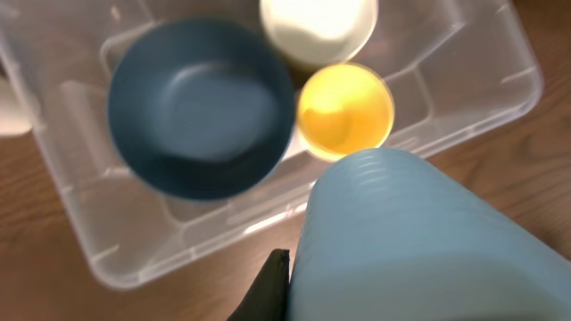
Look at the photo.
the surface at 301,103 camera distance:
247 mm.
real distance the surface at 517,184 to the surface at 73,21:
555 mm.
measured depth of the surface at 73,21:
295 mm.
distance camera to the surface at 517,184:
375 mm.
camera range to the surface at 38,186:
343 mm.
